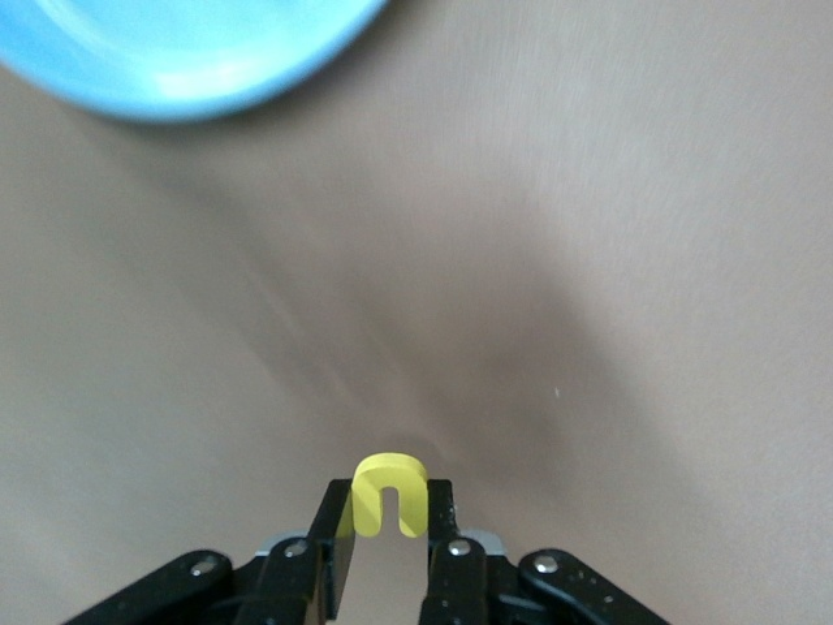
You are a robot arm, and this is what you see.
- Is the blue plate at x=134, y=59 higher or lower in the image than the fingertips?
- The blue plate at x=134, y=59 is higher in the image.
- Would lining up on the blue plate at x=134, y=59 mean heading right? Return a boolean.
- False
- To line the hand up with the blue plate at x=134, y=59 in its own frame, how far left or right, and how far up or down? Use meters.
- Go 0.084 meters left and 0.147 meters up.
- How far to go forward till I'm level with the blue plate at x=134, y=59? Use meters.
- Around 0.013 meters to go.
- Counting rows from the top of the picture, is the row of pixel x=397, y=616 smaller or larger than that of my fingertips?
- The row number is larger for pixel x=397, y=616.
